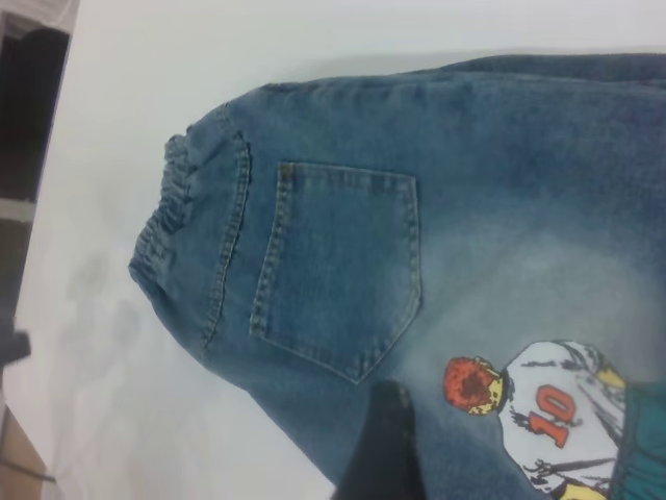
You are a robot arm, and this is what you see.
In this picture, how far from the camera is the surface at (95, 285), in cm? 61.6 cm
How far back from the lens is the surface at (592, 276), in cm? 25.8 cm
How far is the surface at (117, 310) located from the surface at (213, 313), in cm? 17.6 cm
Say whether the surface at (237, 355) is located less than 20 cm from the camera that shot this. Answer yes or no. no
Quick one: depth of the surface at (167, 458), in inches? 19.7 in
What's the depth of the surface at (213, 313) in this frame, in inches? 17.5 in
